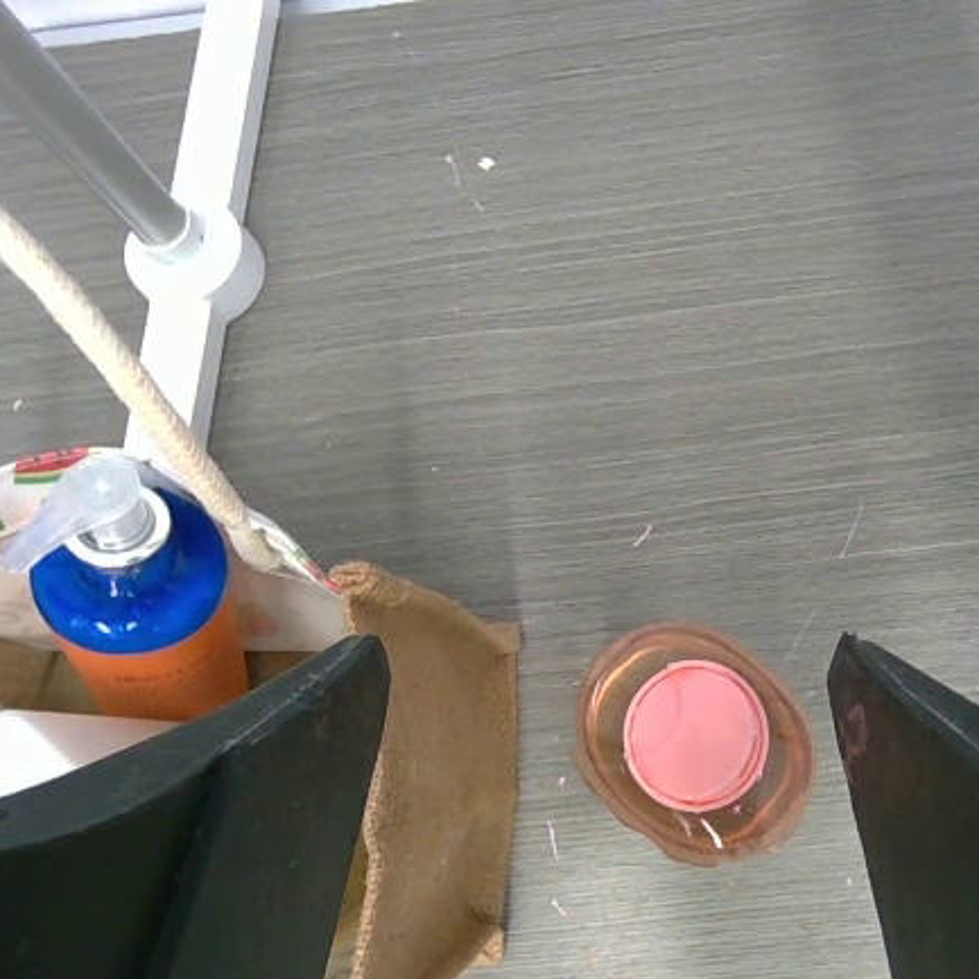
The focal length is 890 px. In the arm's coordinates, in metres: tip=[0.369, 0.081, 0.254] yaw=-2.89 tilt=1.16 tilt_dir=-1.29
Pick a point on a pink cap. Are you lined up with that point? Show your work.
Pink cap: at (699, 733)
Spot straight below the gripper: (629, 703)
Error right in the picture ≈ 0.017 m
Error up in the picture ≈ -0.007 m
Picture right, in the arm's axes = (cos(yaw), sin(yaw)) = (cos(-2.89), sin(-2.89)) = (-0.969, -0.249)
Picture up, in the arm's axes = (-sin(yaw), cos(yaw)) = (0.249, -0.969)
Move = error right × picture right + error up × picture up = 0.017 × (-0.969, -0.249) + (-0.007) × (0.249, -0.969) = (-0.018, 0.003) m
Target = tip + move = (0.369, 0.081) + (-0.018, 0.003) = (0.351, 0.084) m
Length of the move = √((-0.018)² + 0.003²) = 0.018 m
Lined up (within 0.02 m)? 0.018 < 0.02, so yes
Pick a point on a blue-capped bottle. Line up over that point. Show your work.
Blue-capped bottle: at (125, 559)
Spot straight below the gripper: (629, 703)
Error right in the picture ≈ -0.148 m
Error up in the picture ≈ 0.044 m
Picture right, in the arm's axes = (cos(yaw), sin(yaw)) = (cos(-2.89), sin(-2.89)) = (-0.969, -0.249)
Picture up, in the arm's axes = (-sin(yaw), cos(yaw)) = (0.249, -0.969)
Move = error right × picture right + error up × picture up = -0.148 × (-0.969, -0.249) + 0.044 × (0.249, -0.969) = (0.154, -0.006) m
Target = tip + move = (0.369, 0.081) + (0.154, -0.006) = (0.523, 0.075) m
Length of the move = √(0.154² + (-0.006)²) = 0.154 m
Already lined up (within 0.02 m)? 0.154 ≥ 0.02, so no
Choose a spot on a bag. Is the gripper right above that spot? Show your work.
Bag: at (421, 914)
Spot straight below the gripper: (629, 703)
Error right in the picture ≈ -0.068 m
Error up in the picture ≈ -0.056 m
Picture right, in the arm's axes = (cos(yaw), sin(yaw)) = (cos(-2.89), sin(-2.89)) = (-0.969, -0.249)
Picture up, in the arm's axes = (-sin(yaw), cos(yaw)) = (0.249, -0.969)
Move = error right × picture right + error up × picture up = -0.068 × (-0.969, -0.249) + (-0.056) × (0.249, -0.969) = (0.052, 0.071) m
Target = tip + move = (0.369, 0.081) + (0.052, 0.071) = (0.421, 0.152) m
Length of the move = √(0.052² + 0.071²) = 0.088 m
Lined up (within 0.02 m)? 0.088 ≥ 0.02, so no
